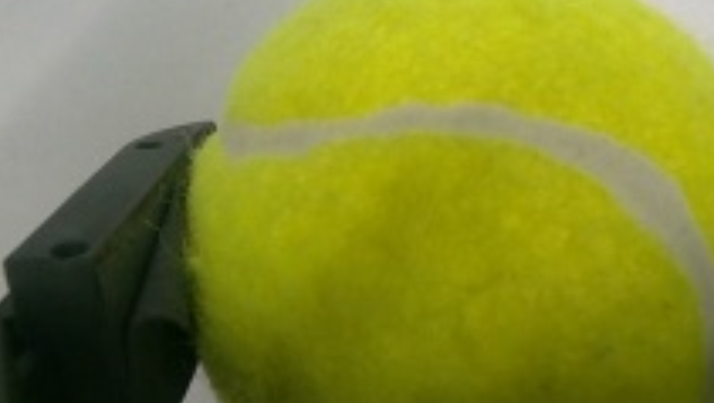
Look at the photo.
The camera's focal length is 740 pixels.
What's the distance to the fuzzy yellow-green felt tennis ball located at 482,259 from the camera position? 2.1 in
the camera and the spot at 641,357 less than 0.95 in apart? True or false? false
Does the spot at 512,59 lie beyond 3 in of the camera? True or false? false
In terms of distance from the camera, does the spot at 126,137 exceed the spot at 140,343? True or false? true
depth of the spot at 516,235 2.1 in
What distance is the spot at 526,35 from the camera at? 2.2 in
Distance between the spot at 126,137 and the fuzzy yellow-green felt tennis ball located at 482,259 please 4.6 in
